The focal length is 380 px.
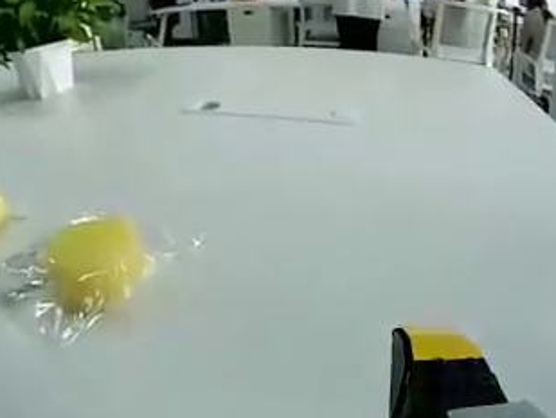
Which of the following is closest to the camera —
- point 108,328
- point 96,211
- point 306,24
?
point 108,328

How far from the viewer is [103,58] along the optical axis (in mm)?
1132

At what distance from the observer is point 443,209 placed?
1.235 feet

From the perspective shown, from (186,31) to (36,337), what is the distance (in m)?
4.345

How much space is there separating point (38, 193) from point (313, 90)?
527mm

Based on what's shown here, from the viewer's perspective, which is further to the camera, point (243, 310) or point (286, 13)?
point (286, 13)

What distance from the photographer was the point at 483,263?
30.6 cm

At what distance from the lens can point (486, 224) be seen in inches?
13.87

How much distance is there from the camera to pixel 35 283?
270mm

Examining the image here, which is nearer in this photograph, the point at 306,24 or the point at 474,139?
the point at 474,139

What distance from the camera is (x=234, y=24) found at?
2959mm

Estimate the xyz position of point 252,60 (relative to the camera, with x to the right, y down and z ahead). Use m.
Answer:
(-0.055, -0.395, 0.964)

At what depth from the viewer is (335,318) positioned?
26.4 centimetres

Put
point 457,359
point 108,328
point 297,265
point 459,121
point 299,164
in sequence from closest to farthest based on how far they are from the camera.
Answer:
point 457,359, point 108,328, point 297,265, point 299,164, point 459,121

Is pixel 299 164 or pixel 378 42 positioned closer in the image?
pixel 299 164

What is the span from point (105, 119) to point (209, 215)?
36.7 centimetres

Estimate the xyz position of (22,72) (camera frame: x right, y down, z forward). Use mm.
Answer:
(-583, -318, 695)

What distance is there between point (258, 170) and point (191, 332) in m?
0.241

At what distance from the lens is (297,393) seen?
0.698 feet

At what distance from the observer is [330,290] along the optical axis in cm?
28.6

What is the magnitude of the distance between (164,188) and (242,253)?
0.464 feet

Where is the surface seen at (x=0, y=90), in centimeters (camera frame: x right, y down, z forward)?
(-81.9, -35.4, 87.8)

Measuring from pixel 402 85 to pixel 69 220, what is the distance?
695 mm
